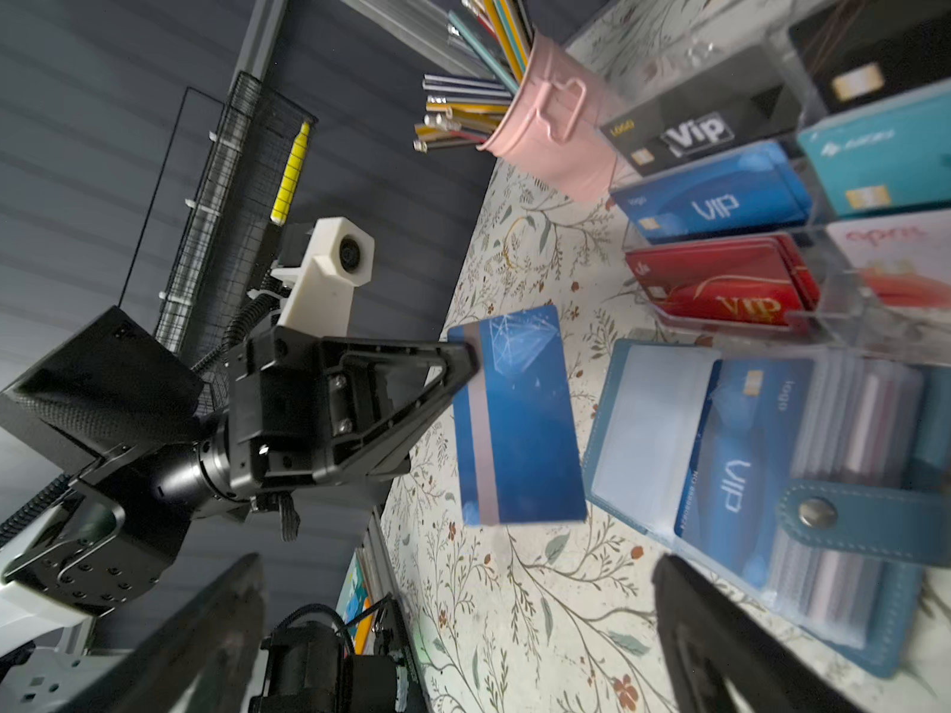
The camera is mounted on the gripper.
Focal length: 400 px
Planning a pinch grasp: is the blue credit card at pixel column 755, row 398 narrower than the 2 cm finger gap?
(A) No
(B) Yes

A

